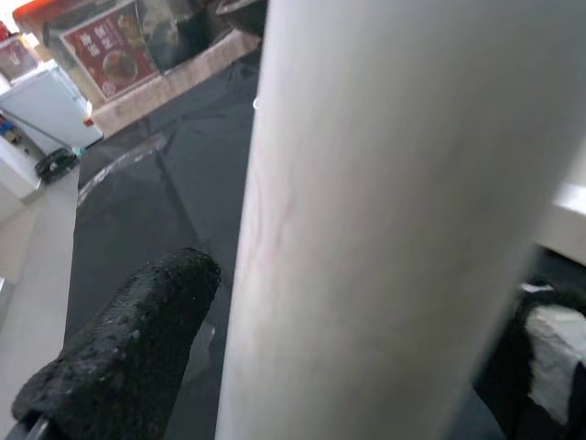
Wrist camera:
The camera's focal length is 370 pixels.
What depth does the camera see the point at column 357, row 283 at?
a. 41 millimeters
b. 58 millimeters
b
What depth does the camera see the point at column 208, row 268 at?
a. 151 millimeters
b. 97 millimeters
b
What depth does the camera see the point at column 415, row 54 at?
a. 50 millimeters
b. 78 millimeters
a
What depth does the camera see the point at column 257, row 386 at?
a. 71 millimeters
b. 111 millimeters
a
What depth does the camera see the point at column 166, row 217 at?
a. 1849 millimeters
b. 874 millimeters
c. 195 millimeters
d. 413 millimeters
d
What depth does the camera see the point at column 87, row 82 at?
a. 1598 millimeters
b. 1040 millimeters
b
